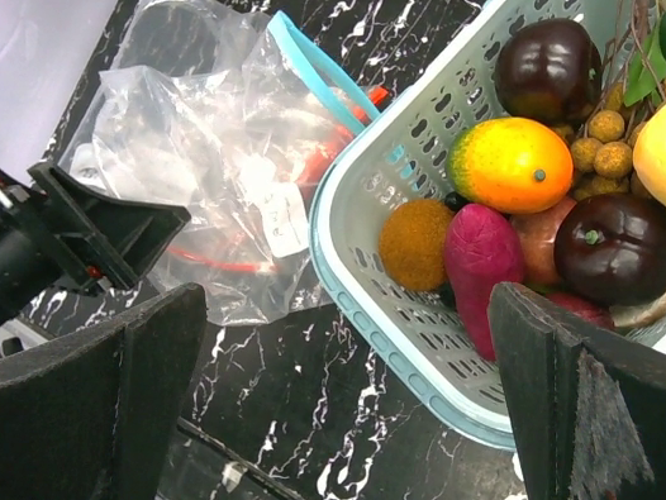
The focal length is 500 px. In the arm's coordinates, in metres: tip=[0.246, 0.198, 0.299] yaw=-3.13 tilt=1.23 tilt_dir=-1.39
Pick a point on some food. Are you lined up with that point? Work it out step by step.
Food: at (614, 160)
Going straight down, the gripper lands at: (479, 347)
Error right in the picture ≈ 0.092 m
Error up in the picture ≈ 0.097 m
Picture right, in the arm's axes = (cos(yaw), sin(yaw)) = (cos(-3.13), sin(-3.13)) = (-1.000, -0.012)
Picture up, in the arm's axes = (-sin(yaw), cos(yaw)) = (0.012, -1.000)
Move = error right × picture right + error up × picture up = 0.092 × (-1.000, -0.012) + 0.097 × (0.012, -1.000) = (-0.091, -0.098) m
New position = tip + move = (0.246, 0.198) + (-0.091, -0.098) = (0.155, 0.100) m
Distance to move = √((-0.091)² + (-0.098)²) = 0.134 m
Lined up (within 0.02 m)? 0.134 ≥ 0.02, so no
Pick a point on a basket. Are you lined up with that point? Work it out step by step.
Basket: at (348, 199)
Going straight down, the gripper lands at: (479, 347)
Error right in the picture ≈ -0.057 m
Error up in the picture ≈ 0.084 m
Picture right, in the arm's axes = (cos(yaw), sin(yaw)) = (cos(-3.13), sin(-3.13)) = (-1.000, -0.012)
Picture up, in the arm's axes = (-sin(yaw), cos(yaw)) = (0.012, -1.000)
Move = error right × picture right + error up × picture up = -0.057 × (-1.000, -0.012) + 0.084 × (0.012, -1.000) = (0.058, -0.083) m
New position = tip + move = (0.246, 0.198) + (0.058, -0.083) = (0.304, 0.115) m
Distance to move = √(0.058² + (-0.083)²) = 0.101 m
Lined up (within 0.02 m)? 0.101 ≥ 0.02, so no
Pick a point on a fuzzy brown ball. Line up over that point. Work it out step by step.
Fuzzy brown ball: at (415, 243)
Going straight down, the gripper lands at: (479, 347)
Error right in the picture ≈ -0.027 m
Error up in the picture ≈ 0.061 m
Picture right, in the arm's axes = (cos(yaw), sin(yaw)) = (cos(-3.13), sin(-3.13)) = (-1.000, -0.012)
Picture up, in the arm's axes = (-sin(yaw), cos(yaw)) = (0.012, -1.000)
Move = error right × picture right + error up × picture up = -0.027 × (-1.000, -0.012) + 0.061 × (0.012, -1.000) = (0.028, -0.061) m
New position = tip + move = (0.246, 0.198) + (0.028, -0.061) = (0.274, 0.137) m
Distance to move = √(0.028² + (-0.061)²) = 0.067 m
Lined up already (within 0.02 m)? 0.067 ≥ 0.02, so no
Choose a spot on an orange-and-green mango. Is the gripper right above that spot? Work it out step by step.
Orange-and-green mango: at (513, 163)
Going straight down, the gripper lands at: (479, 347)
Error right in the picture ≈ 0.040 m
Error up in the picture ≈ 0.090 m
Picture right, in the arm's axes = (cos(yaw), sin(yaw)) = (cos(-3.13), sin(-3.13)) = (-1.000, -0.012)
Picture up, in the arm's axes = (-sin(yaw), cos(yaw)) = (0.012, -1.000)
Move = error right × picture right + error up × picture up = 0.040 × (-1.000, -0.012) + 0.090 × (0.012, -1.000) = (-0.039, -0.090) m
New position = tip + move = (0.246, 0.198) + (-0.039, -0.090) = (0.207, 0.108) m
Distance to move = √((-0.039)² + (-0.090)²) = 0.098 m
Lined up (within 0.02 m)? 0.098 ≥ 0.02, so no
